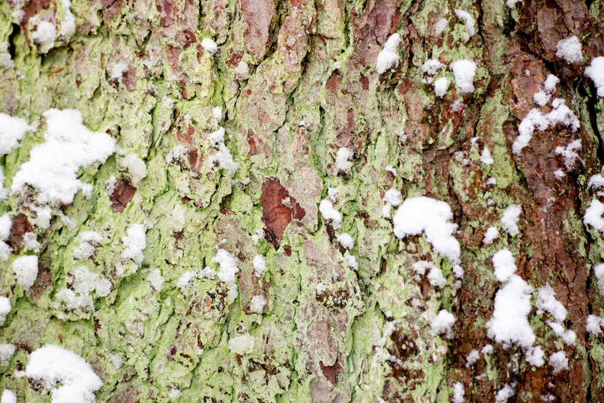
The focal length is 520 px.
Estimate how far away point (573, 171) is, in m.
0.261
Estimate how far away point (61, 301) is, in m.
0.282
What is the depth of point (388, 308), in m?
0.265
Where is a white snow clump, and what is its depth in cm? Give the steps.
Pixel: (388, 54)
Endpoints: (380, 73), (397, 34)
Span in pixels = √((397 - 380)² + (73 - 34)²) = 43 px
Physical span ≈ 2.2 cm
Distance from the camera = focal length × physical span / span in pixels = 520 × 2.2 / 43 = 26.6 cm
